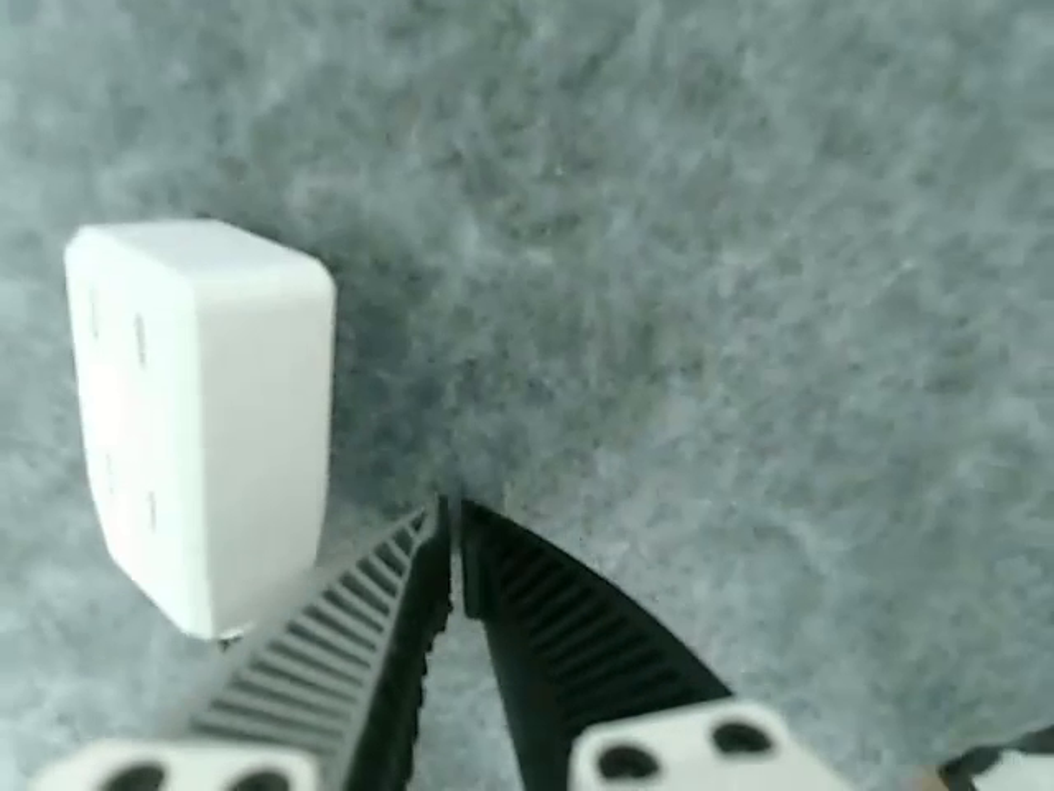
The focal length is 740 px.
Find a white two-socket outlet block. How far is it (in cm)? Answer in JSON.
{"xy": [203, 320], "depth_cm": 7.9}
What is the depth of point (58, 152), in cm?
9.8
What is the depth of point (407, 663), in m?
0.09
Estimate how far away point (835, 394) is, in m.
0.12
